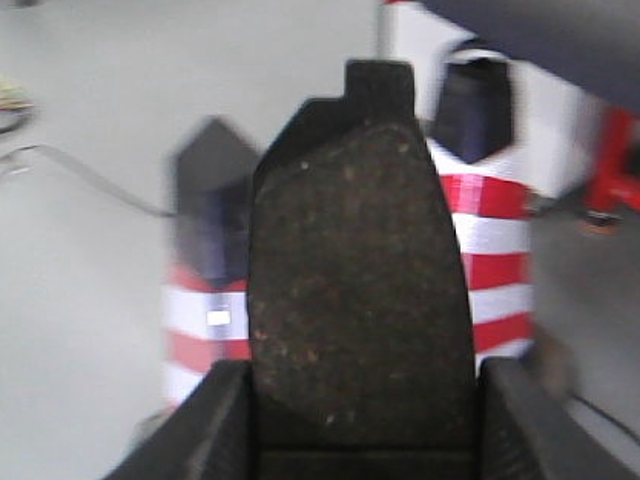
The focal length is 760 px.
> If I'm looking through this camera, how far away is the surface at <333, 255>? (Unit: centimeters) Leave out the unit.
13.8
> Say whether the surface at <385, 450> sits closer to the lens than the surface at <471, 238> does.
yes
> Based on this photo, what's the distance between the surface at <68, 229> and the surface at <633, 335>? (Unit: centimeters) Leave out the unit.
121.1
